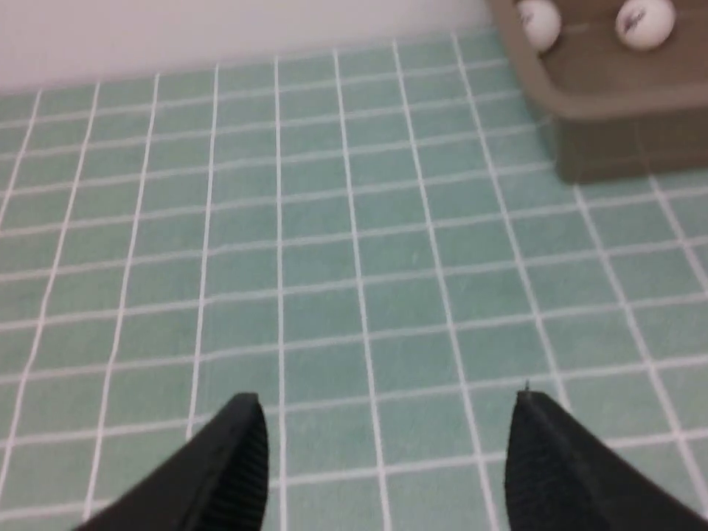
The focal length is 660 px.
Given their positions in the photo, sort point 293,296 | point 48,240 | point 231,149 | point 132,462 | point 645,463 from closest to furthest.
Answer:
point 645,463
point 132,462
point 293,296
point 48,240
point 231,149

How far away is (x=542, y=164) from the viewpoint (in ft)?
1.449

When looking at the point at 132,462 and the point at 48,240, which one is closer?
the point at 132,462

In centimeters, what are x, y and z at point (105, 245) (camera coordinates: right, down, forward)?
(-16.1, -1.3, 43.7)

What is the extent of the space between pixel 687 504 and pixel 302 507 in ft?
0.576

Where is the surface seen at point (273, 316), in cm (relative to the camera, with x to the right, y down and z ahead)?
(-4.6, 2.9, 38.8)

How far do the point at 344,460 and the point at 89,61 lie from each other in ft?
1.315

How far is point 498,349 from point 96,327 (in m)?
0.233

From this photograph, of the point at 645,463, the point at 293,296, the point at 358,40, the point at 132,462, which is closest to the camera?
the point at 645,463

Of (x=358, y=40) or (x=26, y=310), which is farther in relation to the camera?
(x=358, y=40)

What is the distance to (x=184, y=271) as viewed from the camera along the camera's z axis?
0.416m

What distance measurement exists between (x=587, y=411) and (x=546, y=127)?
0.582ft

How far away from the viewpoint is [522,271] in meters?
0.389

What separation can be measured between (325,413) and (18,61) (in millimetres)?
401

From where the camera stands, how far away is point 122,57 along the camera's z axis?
0.549 m

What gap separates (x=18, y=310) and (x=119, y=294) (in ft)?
0.199

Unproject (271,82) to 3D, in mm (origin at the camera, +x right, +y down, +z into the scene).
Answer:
(-65, -144, 529)

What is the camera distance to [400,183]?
0.445m

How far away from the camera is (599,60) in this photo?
0.500 meters

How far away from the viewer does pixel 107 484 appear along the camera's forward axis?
0.334 meters

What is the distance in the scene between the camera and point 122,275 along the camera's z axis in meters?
0.420

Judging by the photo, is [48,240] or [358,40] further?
[358,40]

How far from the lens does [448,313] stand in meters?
0.375
